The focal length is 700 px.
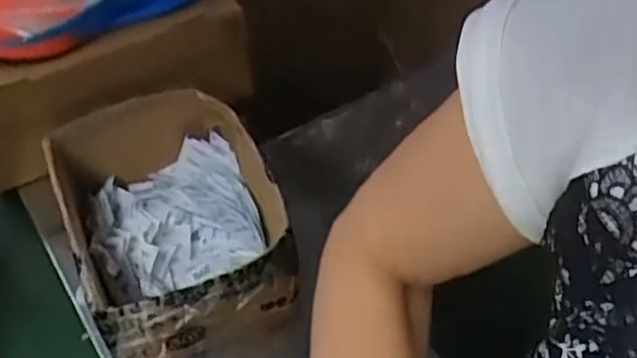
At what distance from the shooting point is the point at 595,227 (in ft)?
0.77

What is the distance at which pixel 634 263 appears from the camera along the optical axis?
235 millimetres

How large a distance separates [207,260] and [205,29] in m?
0.25

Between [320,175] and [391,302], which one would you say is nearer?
[391,302]

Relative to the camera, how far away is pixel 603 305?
0.818ft

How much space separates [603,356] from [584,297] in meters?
0.03

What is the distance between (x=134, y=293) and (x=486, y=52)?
0.42 metres

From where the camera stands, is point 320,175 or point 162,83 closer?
point 162,83

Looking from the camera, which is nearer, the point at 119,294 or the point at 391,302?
the point at 391,302

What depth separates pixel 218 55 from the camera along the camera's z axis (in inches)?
30.71

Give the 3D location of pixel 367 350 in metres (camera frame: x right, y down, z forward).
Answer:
(0.026, 0.091, 0.368)

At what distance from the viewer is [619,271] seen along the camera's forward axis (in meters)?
0.24

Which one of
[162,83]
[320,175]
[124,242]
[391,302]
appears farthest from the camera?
[320,175]

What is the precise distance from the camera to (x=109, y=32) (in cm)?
65.1

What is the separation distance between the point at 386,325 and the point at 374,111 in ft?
2.18

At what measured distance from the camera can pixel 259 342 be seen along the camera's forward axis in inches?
24.54

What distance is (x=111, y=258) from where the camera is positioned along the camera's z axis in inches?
23.96

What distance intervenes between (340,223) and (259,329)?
0.891ft

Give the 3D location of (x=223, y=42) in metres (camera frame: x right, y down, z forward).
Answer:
(-0.100, -0.144, 0.755)

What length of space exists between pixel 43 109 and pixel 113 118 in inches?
3.45

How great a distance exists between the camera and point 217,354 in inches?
23.91

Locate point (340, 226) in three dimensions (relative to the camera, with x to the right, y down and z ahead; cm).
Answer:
(1.2, 2.5, 37.2)

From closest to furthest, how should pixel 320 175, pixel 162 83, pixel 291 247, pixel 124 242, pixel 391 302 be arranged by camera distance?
pixel 391 302 < pixel 291 247 < pixel 124 242 < pixel 162 83 < pixel 320 175
